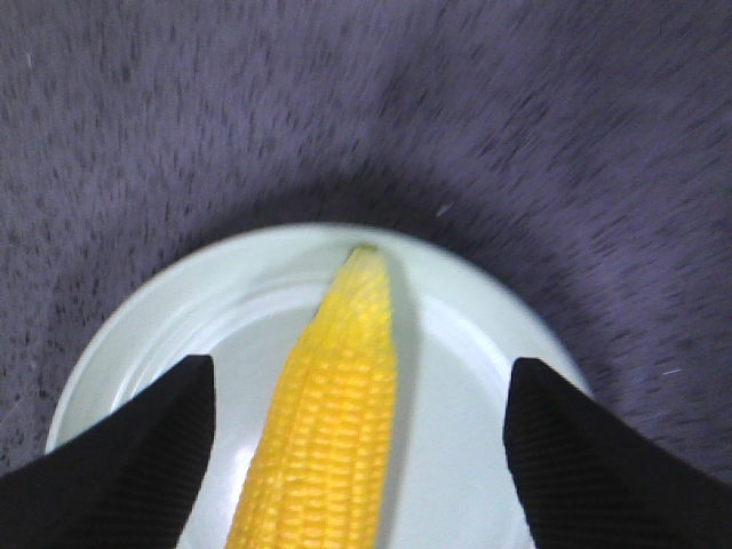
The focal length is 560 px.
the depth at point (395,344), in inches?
Maybe 8 in.
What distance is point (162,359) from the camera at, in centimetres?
20 cm or so.
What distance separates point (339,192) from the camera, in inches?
The camera is 8 in from point (339,192).
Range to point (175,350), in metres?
Somewhere near 0.20 m.
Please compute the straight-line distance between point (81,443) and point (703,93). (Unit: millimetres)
214 mm
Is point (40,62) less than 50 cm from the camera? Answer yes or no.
Yes
